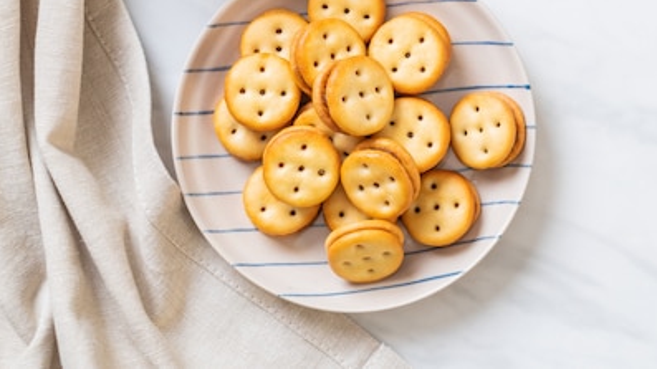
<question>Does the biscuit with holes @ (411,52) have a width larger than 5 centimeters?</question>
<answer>no</answer>
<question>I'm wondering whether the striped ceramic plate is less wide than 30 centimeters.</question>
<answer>yes</answer>
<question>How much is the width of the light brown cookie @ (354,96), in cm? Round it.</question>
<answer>4 centimeters</answer>
